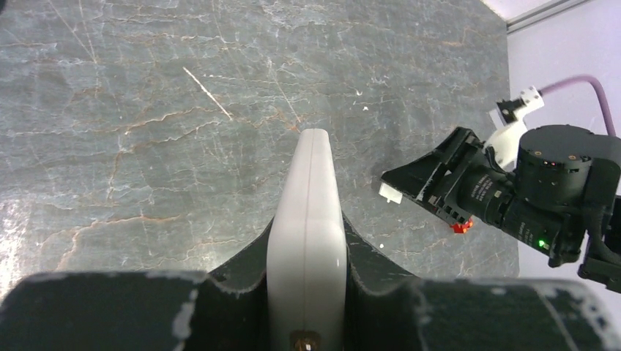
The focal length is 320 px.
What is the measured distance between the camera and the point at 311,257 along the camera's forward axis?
0.235ft

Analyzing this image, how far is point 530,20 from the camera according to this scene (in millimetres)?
807

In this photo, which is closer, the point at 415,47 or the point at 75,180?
the point at 75,180

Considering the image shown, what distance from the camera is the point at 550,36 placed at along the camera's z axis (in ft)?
2.54

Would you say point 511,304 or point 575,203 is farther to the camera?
point 575,203

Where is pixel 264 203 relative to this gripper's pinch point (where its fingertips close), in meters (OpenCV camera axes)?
(-0.055, 0.012, 0.208)

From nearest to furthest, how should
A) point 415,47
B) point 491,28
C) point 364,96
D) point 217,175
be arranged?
point 217,175 → point 364,96 → point 415,47 → point 491,28

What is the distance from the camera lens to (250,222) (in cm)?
34.4

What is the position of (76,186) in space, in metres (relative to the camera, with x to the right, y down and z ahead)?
(-0.197, 0.009, 0.258)

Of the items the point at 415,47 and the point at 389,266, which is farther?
the point at 415,47

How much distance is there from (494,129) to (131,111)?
711 millimetres

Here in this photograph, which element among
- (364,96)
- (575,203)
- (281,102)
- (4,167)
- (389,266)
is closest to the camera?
(389,266)

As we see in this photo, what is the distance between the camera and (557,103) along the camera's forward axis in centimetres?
74.5

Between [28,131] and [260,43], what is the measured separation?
0.782 ft

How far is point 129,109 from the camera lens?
0.28 metres

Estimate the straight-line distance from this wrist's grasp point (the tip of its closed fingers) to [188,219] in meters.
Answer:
0.20

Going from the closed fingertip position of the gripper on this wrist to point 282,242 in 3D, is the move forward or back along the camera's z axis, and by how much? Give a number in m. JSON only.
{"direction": "back", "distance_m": 0.075}

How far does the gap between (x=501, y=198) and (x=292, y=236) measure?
31.4 centimetres

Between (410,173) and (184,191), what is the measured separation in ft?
0.87

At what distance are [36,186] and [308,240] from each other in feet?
0.90

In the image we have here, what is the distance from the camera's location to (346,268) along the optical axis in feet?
0.24

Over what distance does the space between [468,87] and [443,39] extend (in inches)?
4.53

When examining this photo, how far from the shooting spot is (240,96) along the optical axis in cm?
35.1

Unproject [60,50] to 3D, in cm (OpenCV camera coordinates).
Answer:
(-21.2, -10.4, 26.0)

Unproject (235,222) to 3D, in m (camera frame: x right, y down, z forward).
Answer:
(-0.085, 0.050, 0.335)

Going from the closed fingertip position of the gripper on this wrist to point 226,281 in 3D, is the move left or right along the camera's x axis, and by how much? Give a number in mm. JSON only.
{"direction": "left", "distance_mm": 18}

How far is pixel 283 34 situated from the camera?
1.290 ft
